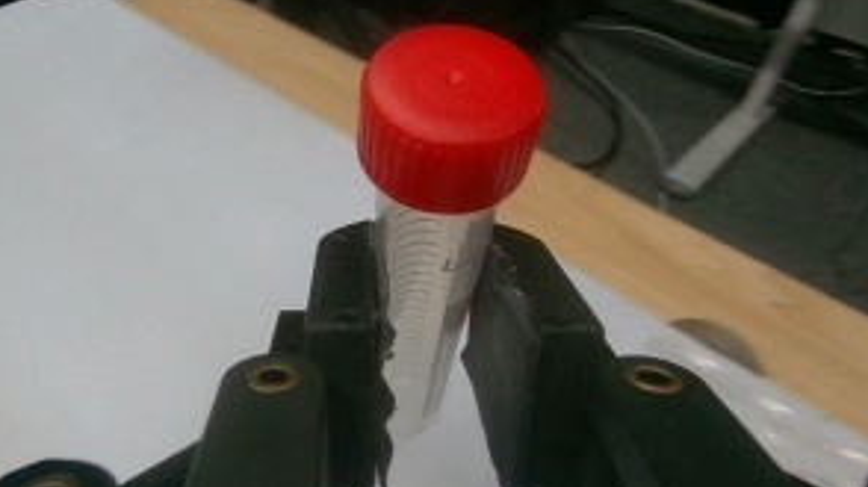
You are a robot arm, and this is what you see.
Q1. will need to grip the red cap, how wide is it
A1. 16 millimetres

